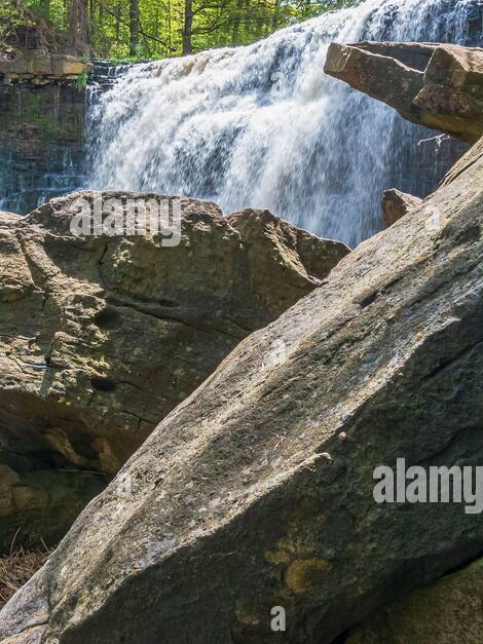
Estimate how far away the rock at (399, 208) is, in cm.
494.3
